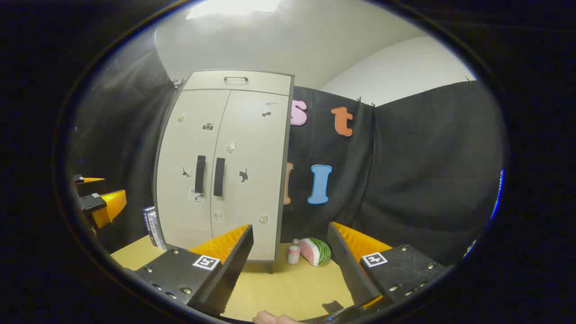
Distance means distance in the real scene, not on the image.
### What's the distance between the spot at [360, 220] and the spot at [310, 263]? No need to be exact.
54 centimeters

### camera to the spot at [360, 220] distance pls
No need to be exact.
96 centimeters

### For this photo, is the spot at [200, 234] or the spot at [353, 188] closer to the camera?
the spot at [200, 234]

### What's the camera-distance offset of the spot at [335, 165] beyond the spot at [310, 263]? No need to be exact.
28 centimeters

